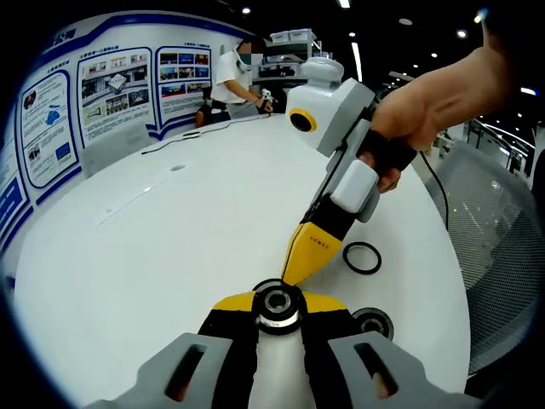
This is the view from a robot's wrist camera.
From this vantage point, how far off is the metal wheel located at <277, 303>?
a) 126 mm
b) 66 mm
a)
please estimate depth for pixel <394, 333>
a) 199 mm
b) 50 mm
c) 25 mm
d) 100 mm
d)
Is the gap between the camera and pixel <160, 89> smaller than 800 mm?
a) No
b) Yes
a)
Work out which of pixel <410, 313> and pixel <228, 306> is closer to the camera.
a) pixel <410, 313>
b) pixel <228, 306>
b)
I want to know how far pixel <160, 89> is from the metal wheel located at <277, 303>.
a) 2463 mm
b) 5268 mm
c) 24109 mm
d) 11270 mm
a)
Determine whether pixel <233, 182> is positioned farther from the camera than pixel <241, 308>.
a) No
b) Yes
b)
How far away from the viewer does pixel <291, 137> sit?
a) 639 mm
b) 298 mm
a)
